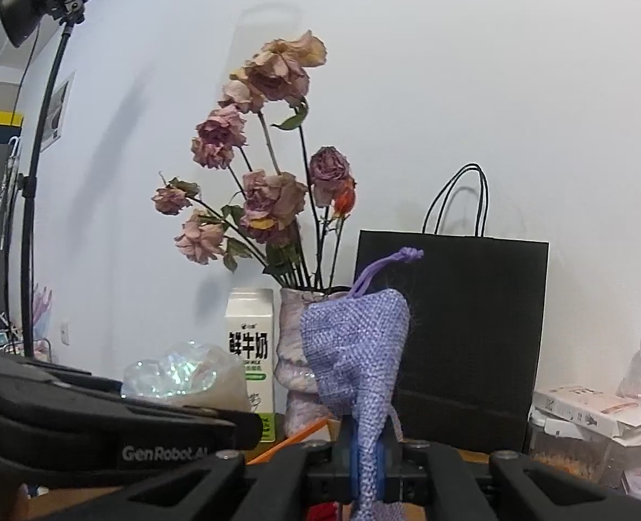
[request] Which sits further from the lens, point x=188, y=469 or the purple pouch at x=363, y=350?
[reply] purple pouch at x=363, y=350
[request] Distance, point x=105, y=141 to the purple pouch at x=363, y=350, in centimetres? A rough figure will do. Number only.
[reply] 141
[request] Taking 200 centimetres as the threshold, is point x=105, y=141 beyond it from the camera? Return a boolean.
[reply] false
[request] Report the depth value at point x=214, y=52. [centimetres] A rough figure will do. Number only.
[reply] 93
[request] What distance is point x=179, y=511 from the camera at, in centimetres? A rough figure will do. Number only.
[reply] 6
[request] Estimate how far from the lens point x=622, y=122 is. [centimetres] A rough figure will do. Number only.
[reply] 43
